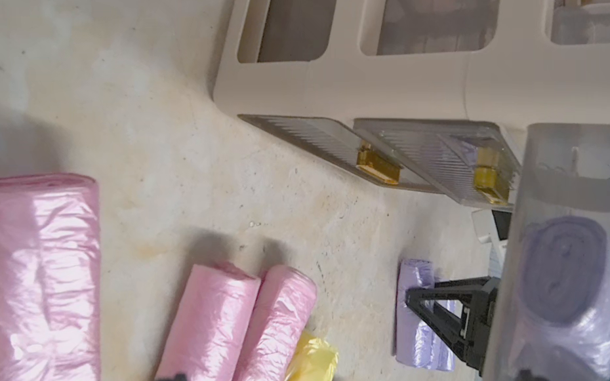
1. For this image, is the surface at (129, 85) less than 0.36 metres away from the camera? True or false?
true
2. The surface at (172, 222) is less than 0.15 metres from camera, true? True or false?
false
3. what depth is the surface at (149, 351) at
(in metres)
0.234 metres
